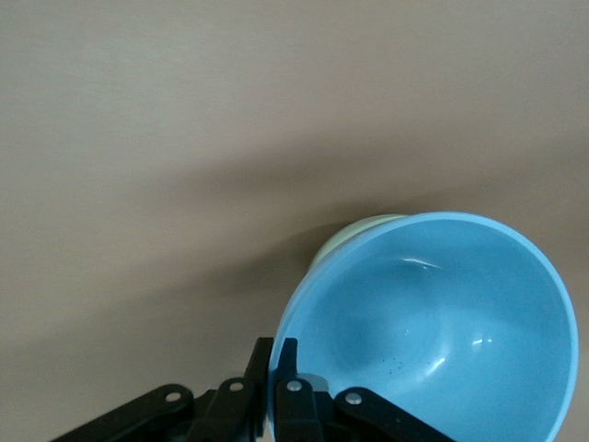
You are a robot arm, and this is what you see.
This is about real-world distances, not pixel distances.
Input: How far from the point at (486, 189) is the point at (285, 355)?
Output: The point at (285, 355) and the point at (486, 189) are 256 millimetres apart.
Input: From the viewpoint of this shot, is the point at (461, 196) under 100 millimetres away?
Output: no
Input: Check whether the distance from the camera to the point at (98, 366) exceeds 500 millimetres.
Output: no
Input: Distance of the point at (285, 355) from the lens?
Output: The point at (285, 355) sits 142 millimetres from the camera.
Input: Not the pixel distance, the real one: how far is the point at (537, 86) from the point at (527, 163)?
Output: Going straight from the point at (537, 86) to the point at (527, 163) covers 64 millimetres.
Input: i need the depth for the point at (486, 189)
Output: The point at (486, 189) has a depth from the camera of 313 millimetres.
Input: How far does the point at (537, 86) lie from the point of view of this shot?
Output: The point at (537, 86) lies at roughly 293 millimetres from the camera.
